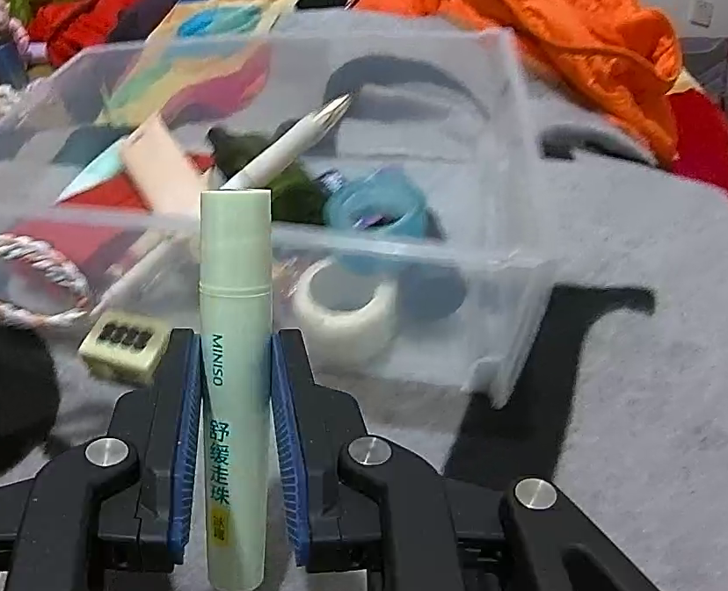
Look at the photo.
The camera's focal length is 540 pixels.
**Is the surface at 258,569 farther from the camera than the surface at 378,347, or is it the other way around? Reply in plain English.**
The more distant is the surface at 378,347.

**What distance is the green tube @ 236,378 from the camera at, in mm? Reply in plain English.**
Around 114 mm.

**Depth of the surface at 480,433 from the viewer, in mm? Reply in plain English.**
That's 194 mm.

